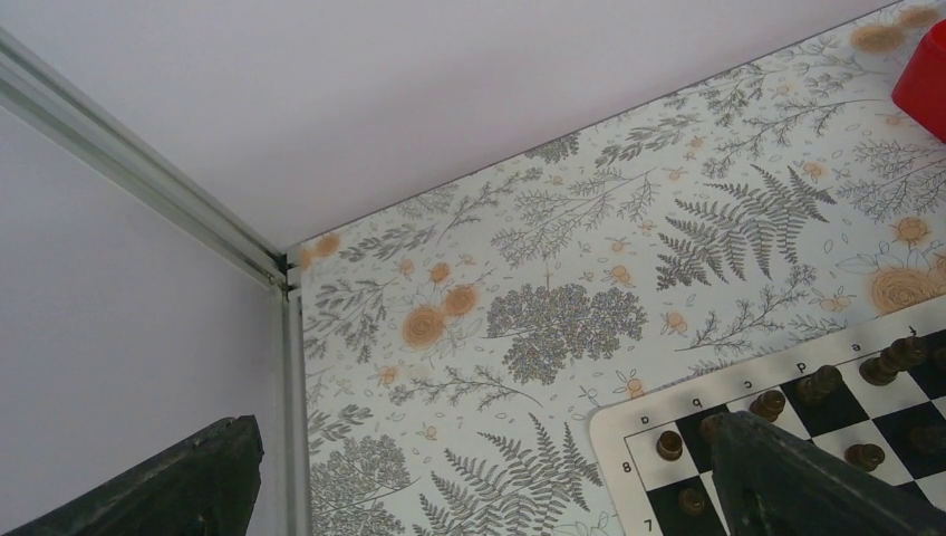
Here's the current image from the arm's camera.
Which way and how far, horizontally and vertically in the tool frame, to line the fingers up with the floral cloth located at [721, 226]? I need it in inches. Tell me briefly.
Move 7.8 inches right and 2.6 inches down.
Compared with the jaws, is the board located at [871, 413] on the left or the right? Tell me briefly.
From what I can see, right.
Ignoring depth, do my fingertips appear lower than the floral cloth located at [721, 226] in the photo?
Yes.
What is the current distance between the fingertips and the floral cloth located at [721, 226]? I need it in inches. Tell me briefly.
It measures 14.6 inches.
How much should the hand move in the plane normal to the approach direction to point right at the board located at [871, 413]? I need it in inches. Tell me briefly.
It's 9.9 inches right and 5.6 inches down.
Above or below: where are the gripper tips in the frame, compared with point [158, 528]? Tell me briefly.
In the frame, the gripper tips are above point [158, 528].
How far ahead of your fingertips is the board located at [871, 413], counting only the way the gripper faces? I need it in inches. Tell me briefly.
Roughly 6.7 inches ahead of the tips.
